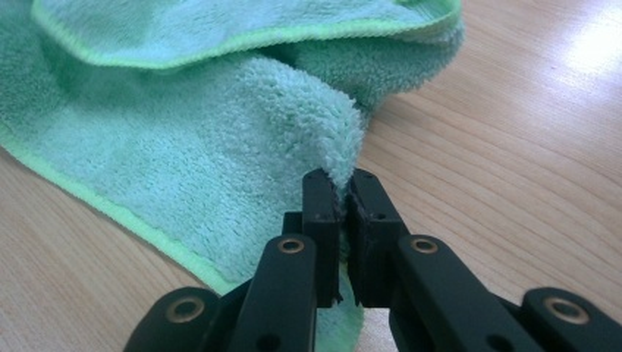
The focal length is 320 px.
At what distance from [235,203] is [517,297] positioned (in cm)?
10.4

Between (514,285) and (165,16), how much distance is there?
0.196 metres

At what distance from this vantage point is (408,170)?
149mm

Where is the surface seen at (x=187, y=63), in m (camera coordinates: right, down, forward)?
(-0.048, -0.044, 0.124)

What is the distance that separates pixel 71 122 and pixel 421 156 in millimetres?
170

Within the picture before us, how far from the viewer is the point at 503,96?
0.178 metres

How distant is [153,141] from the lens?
0.140 metres

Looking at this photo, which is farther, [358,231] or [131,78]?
[131,78]

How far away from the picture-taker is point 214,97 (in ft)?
0.412

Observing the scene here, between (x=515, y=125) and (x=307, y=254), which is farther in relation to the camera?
(x=515, y=125)

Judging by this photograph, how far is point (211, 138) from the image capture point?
0.130 meters

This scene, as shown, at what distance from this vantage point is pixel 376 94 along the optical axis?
0.441 feet

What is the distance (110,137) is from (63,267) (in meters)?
0.058

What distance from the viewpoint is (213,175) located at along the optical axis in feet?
0.409

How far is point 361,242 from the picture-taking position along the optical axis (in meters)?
0.077

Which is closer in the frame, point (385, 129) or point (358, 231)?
point (358, 231)

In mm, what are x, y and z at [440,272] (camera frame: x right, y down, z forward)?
(25, 19, 61)

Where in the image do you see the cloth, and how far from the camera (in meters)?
(182, 147), 0.136 meters
